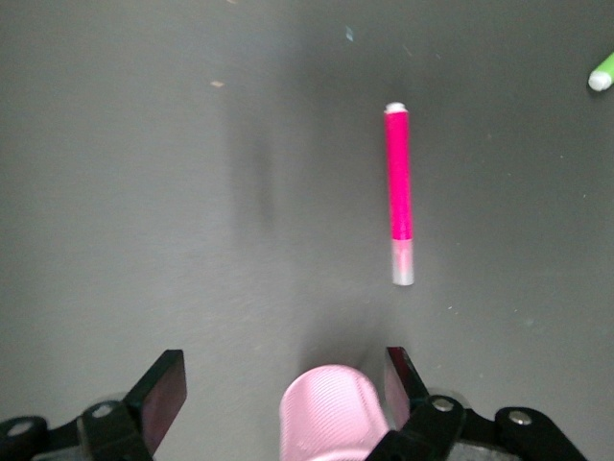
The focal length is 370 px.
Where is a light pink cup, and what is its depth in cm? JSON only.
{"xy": [331, 415], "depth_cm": 24.8}
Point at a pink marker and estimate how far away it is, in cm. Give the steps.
Pixel: (395, 115)
Edges: (395, 103), (405, 284)
Span in the image = sqrt((405 - 395)**2 + (284 - 103)**2) = 181 px
Physical span ~ 13.6 cm
Distance from the camera = focal length * physical span / span in the image = 370 * 13.6 / 181 = 27.8 cm
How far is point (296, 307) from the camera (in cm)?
29.8
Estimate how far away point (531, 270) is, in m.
0.305
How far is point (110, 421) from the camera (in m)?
0.102
